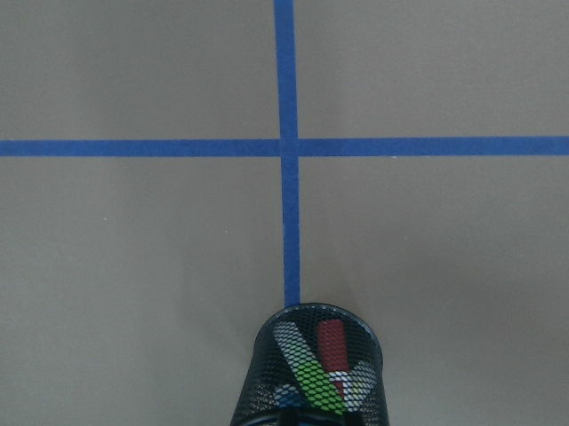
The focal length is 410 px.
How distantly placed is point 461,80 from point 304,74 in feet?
0.264

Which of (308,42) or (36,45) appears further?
(36,45)

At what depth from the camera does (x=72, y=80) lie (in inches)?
9.33

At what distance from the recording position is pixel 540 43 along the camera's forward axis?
0.199 metres

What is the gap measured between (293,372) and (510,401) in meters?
0.149

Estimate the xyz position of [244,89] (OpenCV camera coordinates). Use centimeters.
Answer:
(-2.2, -6.7, 22.5)

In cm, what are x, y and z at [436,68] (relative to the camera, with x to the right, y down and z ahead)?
(7.7, -7.3, 20.9)

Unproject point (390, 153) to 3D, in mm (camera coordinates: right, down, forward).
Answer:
(58, -32, 223)

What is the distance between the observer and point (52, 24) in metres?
0.229

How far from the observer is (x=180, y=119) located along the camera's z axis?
235 millimetres

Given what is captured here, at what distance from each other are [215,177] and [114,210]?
0.071m

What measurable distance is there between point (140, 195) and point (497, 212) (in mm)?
206

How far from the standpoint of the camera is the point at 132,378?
11.47 inches

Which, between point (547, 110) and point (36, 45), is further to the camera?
point (36, 45)

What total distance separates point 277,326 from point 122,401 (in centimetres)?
14.4

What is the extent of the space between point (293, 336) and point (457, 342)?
101mm

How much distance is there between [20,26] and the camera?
23.2 centimetres

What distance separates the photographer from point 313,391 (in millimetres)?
196

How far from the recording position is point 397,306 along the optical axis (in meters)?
0.248

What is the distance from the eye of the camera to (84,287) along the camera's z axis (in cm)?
27.5

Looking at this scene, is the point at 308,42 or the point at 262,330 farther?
the point at 262,330
